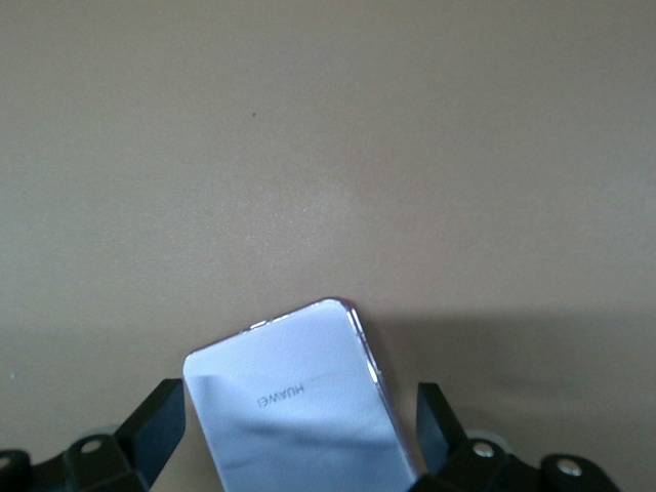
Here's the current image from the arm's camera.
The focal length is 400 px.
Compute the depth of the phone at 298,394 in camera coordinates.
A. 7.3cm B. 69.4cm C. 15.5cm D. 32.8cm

C.

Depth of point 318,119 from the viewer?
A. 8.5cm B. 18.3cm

B.

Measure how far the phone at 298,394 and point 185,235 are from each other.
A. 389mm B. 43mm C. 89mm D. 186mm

C.

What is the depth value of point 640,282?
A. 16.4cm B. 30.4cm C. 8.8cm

A.

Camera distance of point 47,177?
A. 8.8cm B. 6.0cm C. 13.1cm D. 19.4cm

D.

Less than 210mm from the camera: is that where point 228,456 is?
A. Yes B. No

A.

